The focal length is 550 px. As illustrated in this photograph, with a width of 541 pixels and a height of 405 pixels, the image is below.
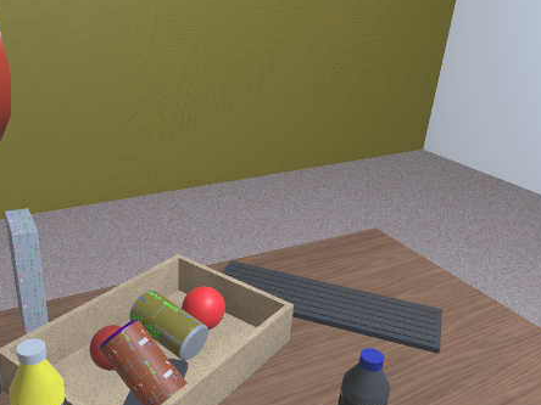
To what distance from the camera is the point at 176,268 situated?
103.2 cm

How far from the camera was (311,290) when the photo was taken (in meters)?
1.075

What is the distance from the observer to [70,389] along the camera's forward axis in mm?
785

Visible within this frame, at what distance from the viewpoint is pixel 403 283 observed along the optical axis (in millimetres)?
1163

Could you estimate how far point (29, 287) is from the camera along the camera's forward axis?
34.15 inches

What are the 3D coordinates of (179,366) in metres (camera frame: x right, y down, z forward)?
(-0.142, 0.258, 0.843)

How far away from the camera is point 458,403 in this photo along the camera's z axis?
2.767ft

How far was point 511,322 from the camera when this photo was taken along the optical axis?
106.3 cm

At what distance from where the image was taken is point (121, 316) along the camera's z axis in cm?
93.6

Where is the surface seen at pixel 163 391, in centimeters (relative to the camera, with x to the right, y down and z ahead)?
(-14.2, 25.1, 71.3)

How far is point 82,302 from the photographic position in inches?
39.22
